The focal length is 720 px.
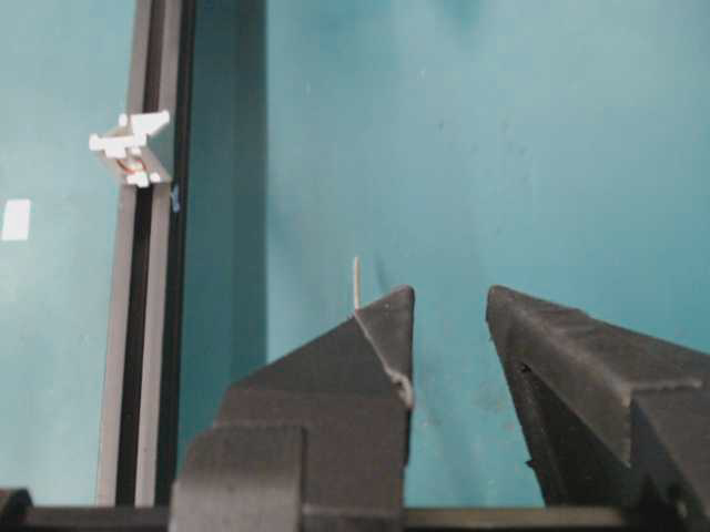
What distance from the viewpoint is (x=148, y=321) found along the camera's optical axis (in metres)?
0.244

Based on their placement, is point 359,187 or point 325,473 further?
point 359,187

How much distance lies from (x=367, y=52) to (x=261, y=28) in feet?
0.168

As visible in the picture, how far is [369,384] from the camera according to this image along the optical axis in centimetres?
8.8

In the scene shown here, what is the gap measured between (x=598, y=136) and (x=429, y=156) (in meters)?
0.069

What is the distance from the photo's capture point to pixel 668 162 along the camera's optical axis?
11.34 inches

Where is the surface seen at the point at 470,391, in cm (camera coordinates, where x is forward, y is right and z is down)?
(26.3, 4.4, 4.2)

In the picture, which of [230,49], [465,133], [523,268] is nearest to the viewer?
[523,268]

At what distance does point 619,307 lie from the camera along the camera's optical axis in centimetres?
26.9

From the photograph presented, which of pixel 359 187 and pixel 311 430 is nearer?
pixel 311 430

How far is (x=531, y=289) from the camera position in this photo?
0.275 m

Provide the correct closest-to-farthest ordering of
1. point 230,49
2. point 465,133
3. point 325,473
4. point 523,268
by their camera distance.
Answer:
point 325,473 → point 523,268 → point 465,133 → point 230,49

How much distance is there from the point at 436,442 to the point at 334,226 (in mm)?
94

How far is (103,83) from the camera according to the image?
0.325 m

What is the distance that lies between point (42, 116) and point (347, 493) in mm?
301

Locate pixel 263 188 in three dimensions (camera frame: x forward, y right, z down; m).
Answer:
(0.300, -0.036, -0.036)

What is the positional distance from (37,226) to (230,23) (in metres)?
0.125

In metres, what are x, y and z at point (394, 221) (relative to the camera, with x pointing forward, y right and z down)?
(0.290, 0.018, -0.022)

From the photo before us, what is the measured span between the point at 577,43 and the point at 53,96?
23.3 centimetres

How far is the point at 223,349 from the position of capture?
0.277 meters

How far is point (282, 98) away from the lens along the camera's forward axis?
12.41 inches

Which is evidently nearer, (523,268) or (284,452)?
(284,452)

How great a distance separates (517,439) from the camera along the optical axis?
0.839ft
